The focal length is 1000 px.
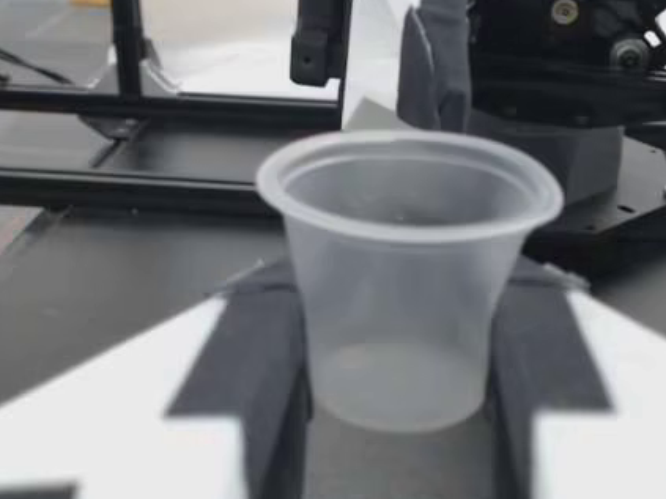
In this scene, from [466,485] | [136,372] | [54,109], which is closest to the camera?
[136,372]

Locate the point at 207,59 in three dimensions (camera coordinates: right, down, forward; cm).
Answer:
(-10.7, -16.2, 86.5)

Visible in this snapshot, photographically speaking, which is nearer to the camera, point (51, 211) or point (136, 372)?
point (136, 372)

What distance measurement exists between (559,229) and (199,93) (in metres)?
0.373

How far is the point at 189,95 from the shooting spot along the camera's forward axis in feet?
2.762

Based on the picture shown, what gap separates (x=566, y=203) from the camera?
614 mm

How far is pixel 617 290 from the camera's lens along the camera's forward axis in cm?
57.2

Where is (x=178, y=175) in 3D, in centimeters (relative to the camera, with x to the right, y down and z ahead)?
(-10.5, -5.0, 69.1)

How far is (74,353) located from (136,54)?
0.372 m

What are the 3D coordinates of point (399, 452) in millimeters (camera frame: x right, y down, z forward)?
(29, 89, 434)

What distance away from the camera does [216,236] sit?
64.3cm

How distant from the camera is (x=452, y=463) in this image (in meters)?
0.428

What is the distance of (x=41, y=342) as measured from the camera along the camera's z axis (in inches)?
20.60

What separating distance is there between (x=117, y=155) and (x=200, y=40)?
15.0cm

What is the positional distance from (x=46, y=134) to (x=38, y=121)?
3.5 cm

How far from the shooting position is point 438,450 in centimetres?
43.5

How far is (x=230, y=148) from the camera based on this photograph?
2.546 ft

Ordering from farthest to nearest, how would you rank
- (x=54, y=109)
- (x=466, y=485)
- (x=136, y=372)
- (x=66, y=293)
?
(x=54, y=109), (x=66, y=293), (x=466, y=485), (x=136, y=372)

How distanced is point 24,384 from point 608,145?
36.6 centimetres

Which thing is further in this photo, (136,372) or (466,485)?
(466,485)

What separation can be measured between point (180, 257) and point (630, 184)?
11.34 inches

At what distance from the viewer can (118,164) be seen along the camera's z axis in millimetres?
748
